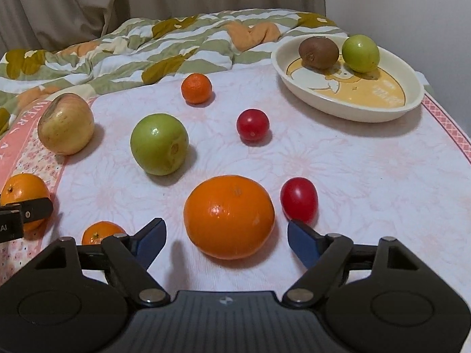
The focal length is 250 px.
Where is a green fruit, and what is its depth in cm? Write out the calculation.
Pixel: (158, 140)
Opposite edges: (159, 113), (159, 175)
Apparent size = 175 - 113 = 62 px
Real size ≈ 5.2 cm
Depth = focal length × real size / apparent size = 250 × 5.2 / 62 = 21.0 cm
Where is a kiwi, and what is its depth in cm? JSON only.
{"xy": [320, 53], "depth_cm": 28.7}
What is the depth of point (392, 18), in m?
0.68
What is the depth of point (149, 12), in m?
1.18
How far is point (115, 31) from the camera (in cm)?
107.8
